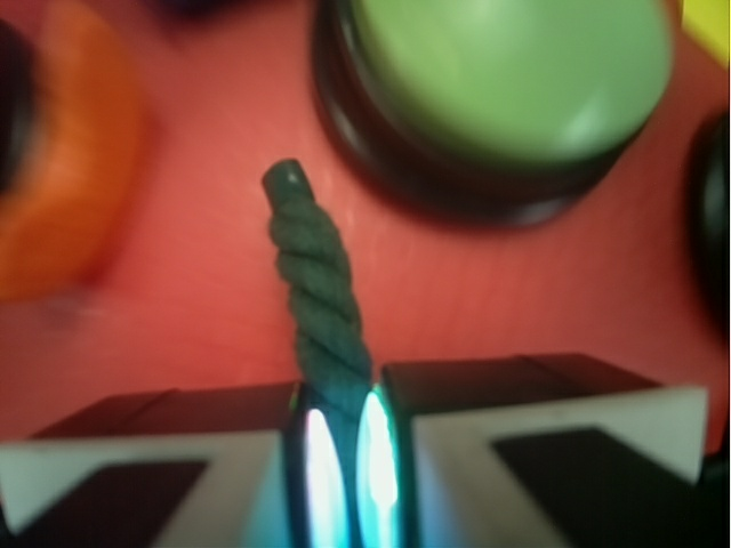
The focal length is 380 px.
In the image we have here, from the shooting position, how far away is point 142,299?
0.098 m

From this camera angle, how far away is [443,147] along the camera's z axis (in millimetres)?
79

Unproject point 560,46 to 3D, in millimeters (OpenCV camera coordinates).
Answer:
(43, -47, 72)

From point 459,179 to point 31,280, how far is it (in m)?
0.100

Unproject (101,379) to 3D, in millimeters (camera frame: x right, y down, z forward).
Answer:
(-65, 26, 96)

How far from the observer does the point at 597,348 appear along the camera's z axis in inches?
4.21

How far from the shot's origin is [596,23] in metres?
0.072

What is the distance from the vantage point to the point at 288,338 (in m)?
0.100

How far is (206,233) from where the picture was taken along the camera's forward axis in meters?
0.100

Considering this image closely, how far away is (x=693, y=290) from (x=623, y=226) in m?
0.031

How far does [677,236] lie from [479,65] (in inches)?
3.61

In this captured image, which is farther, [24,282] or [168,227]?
[168,227]

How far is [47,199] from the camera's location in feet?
0.250

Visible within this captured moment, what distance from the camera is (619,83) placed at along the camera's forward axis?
0.236 ft

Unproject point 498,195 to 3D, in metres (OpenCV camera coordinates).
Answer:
(0.037, -0.021, 0.092)

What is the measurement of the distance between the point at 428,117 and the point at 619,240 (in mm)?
78

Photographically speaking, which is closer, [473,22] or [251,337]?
[473,22]

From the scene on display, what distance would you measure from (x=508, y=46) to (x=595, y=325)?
0.267ft

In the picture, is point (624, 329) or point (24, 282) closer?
point (24, 282)

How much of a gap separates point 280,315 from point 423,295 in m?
0.039

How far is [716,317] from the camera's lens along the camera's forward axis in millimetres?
107
